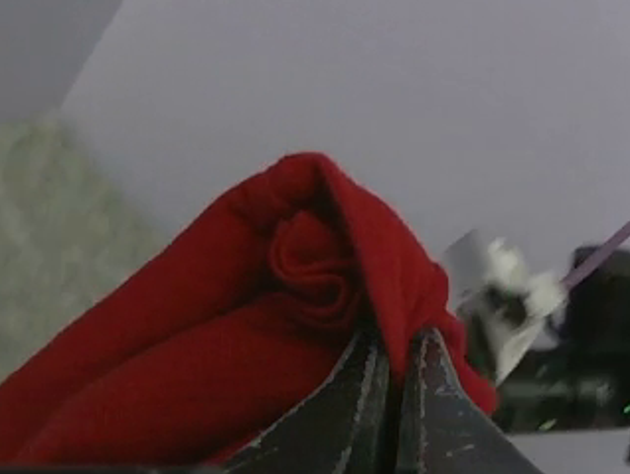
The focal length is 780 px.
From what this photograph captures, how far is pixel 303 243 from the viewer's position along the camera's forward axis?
0.148 m

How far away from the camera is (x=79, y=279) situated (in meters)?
0.814

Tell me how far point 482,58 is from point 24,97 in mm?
502

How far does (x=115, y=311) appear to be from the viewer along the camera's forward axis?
0.536ft

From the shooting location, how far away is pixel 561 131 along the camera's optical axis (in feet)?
2.305

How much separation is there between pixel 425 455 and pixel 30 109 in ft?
2.999

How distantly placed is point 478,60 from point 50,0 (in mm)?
413

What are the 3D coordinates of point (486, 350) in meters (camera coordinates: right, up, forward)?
(0.099, -0.065, 0.434)

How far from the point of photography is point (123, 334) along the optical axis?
0.522 ft

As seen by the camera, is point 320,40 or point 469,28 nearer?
point 469,28

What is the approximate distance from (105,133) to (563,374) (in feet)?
2.151

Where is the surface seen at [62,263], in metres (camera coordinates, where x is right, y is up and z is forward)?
(-0.246, -0.027, 0.812)

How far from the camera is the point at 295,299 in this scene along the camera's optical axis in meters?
0.146

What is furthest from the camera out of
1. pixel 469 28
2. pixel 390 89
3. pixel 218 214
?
pixel 390 89

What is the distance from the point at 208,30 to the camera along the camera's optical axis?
2.754 feet

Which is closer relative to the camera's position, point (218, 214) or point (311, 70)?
point (218, 214)

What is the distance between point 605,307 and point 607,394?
5.8 cm

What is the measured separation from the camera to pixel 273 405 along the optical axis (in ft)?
0.455

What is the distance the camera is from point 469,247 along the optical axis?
433mm

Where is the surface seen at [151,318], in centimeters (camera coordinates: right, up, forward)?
(-3.2, -1.6, 15.9)

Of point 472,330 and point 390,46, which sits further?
point 390,46

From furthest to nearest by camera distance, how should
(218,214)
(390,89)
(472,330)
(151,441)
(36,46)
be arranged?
(36,46) → (390,89) → (472,330) → (218,214) → (151,441)

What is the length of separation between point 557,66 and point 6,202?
1.821 ft
